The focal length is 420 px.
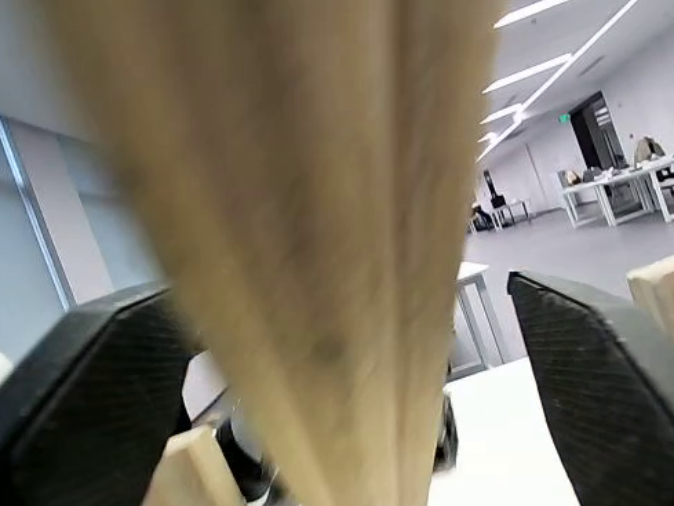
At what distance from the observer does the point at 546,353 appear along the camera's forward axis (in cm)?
8.4

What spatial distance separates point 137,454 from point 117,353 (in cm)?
1.8

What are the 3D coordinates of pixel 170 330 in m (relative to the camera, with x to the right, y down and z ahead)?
(-0.032, 0.015, 0.081)

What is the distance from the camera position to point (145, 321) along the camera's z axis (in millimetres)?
74

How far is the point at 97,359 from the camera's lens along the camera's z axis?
0.062m

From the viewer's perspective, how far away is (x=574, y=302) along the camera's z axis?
0.072 meters

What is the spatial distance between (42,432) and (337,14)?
0.058m

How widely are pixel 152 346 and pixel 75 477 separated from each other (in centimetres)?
2.4

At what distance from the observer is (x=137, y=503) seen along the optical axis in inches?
2.80

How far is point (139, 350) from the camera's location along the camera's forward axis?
0.073 metres

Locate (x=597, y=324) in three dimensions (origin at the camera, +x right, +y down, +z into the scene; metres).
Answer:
(0.041, 0.011, 0.065)

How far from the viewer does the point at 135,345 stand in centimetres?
7.2

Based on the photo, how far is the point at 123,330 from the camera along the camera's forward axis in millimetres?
68

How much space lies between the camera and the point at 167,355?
0.081 meters

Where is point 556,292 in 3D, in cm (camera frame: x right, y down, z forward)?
(4.2, 0.8, 7.9)
